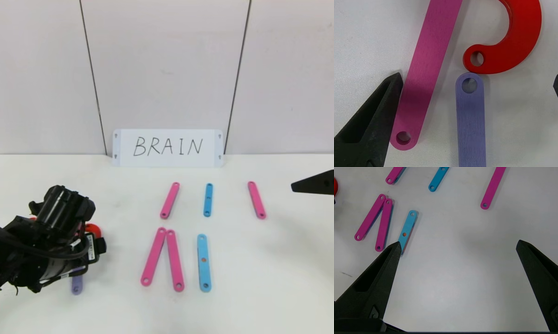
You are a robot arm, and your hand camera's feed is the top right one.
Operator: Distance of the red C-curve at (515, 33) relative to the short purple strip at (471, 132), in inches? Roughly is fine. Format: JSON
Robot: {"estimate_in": 3}
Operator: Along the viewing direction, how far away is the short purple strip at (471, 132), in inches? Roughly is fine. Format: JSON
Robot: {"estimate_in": 5}
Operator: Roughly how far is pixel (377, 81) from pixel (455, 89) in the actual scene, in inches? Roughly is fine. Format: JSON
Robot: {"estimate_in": 2}
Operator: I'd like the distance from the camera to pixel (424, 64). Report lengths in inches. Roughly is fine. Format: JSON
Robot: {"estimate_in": 5}
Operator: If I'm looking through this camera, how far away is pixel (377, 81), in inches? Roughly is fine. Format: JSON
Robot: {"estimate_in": 5}
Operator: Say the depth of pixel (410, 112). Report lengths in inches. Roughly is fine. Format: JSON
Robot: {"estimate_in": 5}
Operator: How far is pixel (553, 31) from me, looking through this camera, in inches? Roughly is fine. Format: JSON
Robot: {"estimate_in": 5}
